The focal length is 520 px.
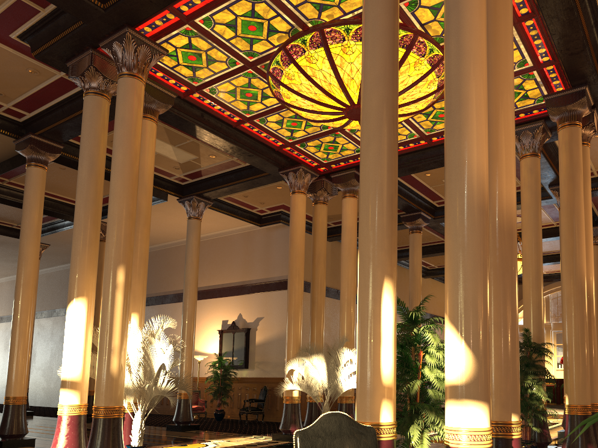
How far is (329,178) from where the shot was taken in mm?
12919

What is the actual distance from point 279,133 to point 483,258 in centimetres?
757

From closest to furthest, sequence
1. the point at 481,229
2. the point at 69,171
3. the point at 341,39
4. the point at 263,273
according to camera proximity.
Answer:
the point at 481,229 → the point at 341,39 → the point at 69,171 → the point at 263,273

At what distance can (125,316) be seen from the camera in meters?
6.91

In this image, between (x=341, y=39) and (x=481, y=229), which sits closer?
(x=481, y=229)

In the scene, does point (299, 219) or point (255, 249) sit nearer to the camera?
point (299, 219)

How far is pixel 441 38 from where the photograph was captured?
8021 millimetres

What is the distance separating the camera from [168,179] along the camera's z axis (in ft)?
44.9

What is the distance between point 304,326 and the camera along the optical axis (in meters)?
16.0

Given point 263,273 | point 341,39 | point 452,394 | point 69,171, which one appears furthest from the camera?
point 263,273

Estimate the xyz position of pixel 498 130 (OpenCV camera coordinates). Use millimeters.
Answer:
(1866, -868, 5016)

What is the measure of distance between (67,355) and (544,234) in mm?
14663

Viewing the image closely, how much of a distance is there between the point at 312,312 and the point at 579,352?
586 centimetres

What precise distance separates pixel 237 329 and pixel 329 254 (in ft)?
12.8

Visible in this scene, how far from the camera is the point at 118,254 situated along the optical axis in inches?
278

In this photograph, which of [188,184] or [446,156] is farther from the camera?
[188,184]

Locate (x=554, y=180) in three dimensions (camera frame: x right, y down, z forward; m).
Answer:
(5.88, -1.03, 12.05)

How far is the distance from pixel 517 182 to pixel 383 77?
9329 millimetres

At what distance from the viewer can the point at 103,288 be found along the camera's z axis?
22.8ft

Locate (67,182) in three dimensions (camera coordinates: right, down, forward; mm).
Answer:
(-5842, -979, 14179)

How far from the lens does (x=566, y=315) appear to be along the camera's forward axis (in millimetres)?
7699

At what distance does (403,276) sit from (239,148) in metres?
12.6

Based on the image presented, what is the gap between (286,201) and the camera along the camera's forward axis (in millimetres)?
15016
